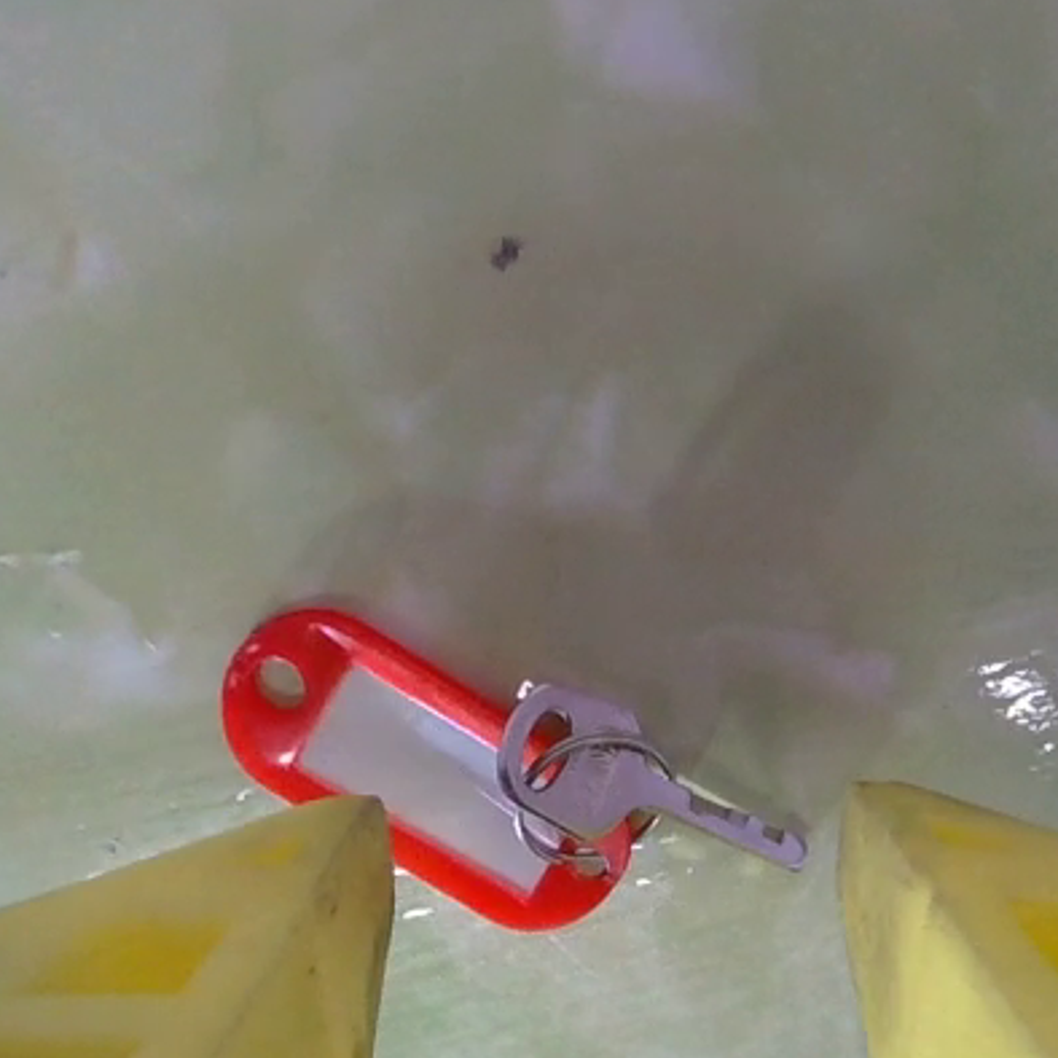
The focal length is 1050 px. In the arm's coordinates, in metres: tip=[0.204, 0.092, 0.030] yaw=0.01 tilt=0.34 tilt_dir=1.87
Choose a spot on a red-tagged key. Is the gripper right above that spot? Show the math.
Red-tagged key: pixel (428, 739)
Going straight down, the gripper lands at: (632, 743)
Offset right in the picture ≈ -0.022 m
Offset up in the picture ≈ 0.000 m
Picture right, in the arm's axes = (cos(yaw), sin(yaw)) = (cos(0.01), sin(0.01)) = (1.000, 0.010)
Picture up, in the arm's axes = (-sin(yaw), cos(yaw)) = (-0.010, 1.000)
Move = offset right × picture right + offset up × picture up = -0.022 × (1.000, 0.010) + 0.000 × (-0.010, 1.000) = (-0.022, 0.000) m
Target = tip + move = (0.204, 0.092) + (-0.022, 0.000) = (0.182, 0.092) m
Distance to move = √((-0.022)² + 0.000²) = 0.022 m
Lined up (within 0.02 m)? 0.022 ≥ 0.02, so no
